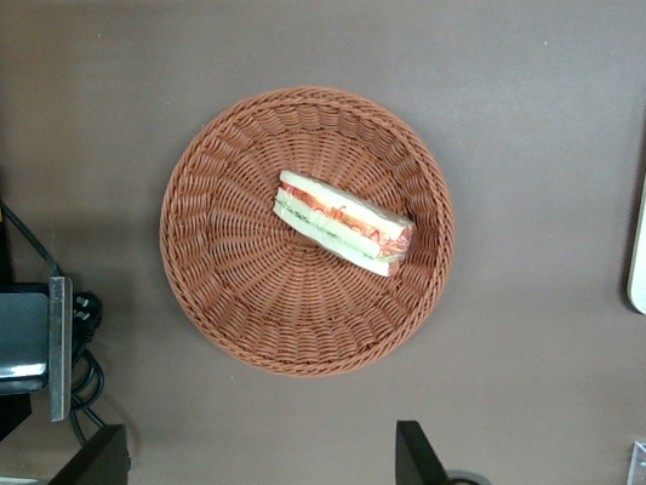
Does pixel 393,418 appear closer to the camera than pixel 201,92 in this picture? no
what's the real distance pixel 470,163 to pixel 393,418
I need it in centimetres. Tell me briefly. The Euclidean distance from pixel 470,163 to pixel 393,418 measures 31.5 centimeters.
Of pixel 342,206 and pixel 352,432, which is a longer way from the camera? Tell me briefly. Comparing how far pixel 342,206 and pixel 352,432 are from the camera, the farther is pixel 352,432.
